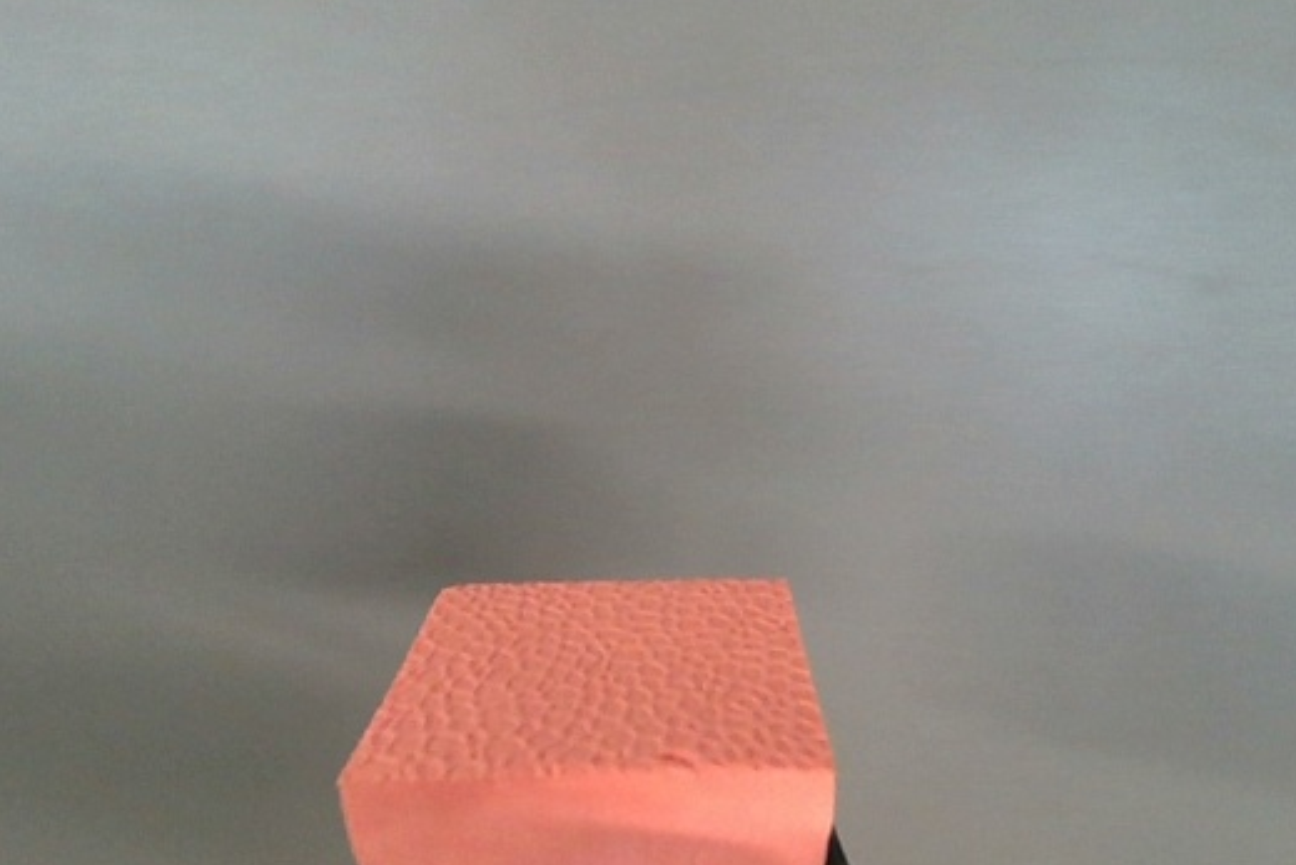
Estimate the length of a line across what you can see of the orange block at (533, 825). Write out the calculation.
Actual size ≈ 5.8 cm
Opposite edges: (347, 825), (831, 825)
Apparent size = 831 - 347 = 484 px
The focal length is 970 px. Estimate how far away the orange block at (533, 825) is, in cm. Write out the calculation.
Depth = focal length · actual size / apparent size = 970 · 5.8 / 484 = 11.6 cm
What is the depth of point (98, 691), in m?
0.404
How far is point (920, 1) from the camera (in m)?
0.310
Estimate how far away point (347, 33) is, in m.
0.333
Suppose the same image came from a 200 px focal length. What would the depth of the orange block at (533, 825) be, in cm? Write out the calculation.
Depth = focal length · actual size / apparent size = 200 · 5.8 / 484 = 2.4 cm
